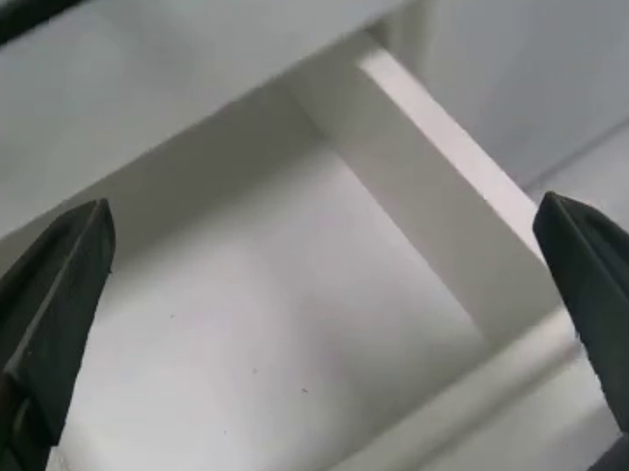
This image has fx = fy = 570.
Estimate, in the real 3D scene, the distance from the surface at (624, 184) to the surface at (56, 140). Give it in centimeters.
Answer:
86.3cm
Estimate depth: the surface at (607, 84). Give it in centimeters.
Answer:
61.6cm
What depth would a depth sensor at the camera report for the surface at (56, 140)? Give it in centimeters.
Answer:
21.9cm
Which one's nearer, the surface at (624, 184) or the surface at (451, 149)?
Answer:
The surface at (451, 149)
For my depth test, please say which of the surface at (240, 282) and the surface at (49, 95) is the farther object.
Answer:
The surface at (240, 282)
